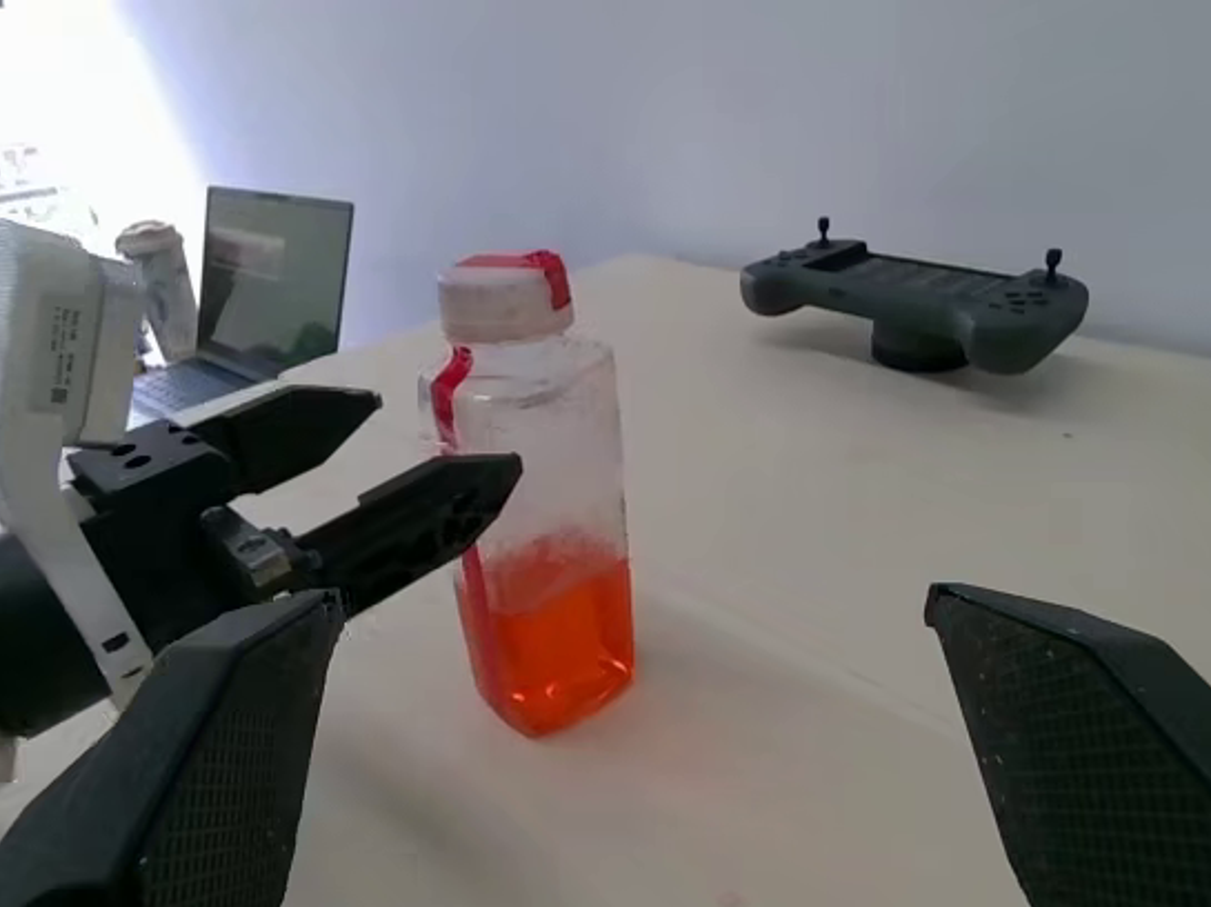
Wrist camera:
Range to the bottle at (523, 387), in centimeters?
approximately 26.6 cm
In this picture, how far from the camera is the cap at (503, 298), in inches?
approximately 10.4 in
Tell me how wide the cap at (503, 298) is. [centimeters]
approximately 3.9 cm
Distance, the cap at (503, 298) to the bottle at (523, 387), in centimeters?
approximately 2.7 cm
